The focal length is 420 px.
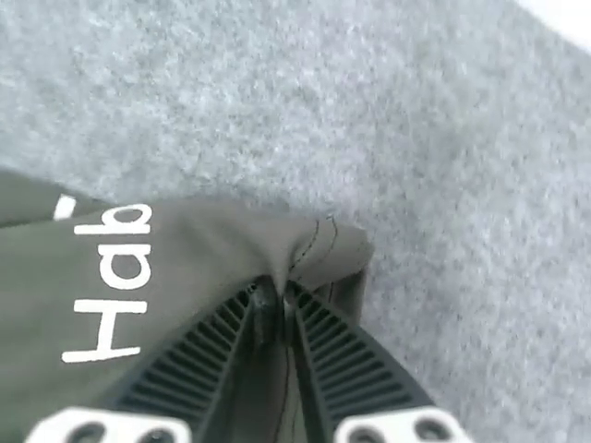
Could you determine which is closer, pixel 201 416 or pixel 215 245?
pixel 201 416

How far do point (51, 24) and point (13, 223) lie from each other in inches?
2.68

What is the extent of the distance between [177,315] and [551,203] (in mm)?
164

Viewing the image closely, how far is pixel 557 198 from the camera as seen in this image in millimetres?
187

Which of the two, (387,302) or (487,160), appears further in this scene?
(487,160)

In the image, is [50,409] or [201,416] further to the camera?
[50,409]

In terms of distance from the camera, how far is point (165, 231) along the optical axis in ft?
0.428

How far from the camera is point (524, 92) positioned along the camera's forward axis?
190 mm

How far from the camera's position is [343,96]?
0.165 metres

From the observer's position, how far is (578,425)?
0.175 meters

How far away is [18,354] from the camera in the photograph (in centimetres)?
11.5

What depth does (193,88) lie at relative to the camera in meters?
0.149

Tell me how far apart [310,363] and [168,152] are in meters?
0.088

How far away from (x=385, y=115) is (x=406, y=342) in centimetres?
8.9

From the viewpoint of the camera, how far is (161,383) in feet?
0.280

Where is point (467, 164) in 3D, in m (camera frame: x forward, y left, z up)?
(0.176, -0.069, 0.024)

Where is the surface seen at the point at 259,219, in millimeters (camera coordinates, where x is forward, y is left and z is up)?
(135, 15, 1)

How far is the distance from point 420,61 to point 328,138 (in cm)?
5.6

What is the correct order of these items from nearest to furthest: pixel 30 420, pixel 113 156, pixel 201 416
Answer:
pixel 201 416 → pixel 30 420 → pixel 113 156

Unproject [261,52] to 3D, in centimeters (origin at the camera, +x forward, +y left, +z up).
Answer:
(15.8, 1.6, 6.4)

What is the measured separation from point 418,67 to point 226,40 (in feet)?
0.263

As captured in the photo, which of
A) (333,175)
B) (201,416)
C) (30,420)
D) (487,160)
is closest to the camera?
(201,416)

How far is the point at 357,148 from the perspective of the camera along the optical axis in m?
0.163
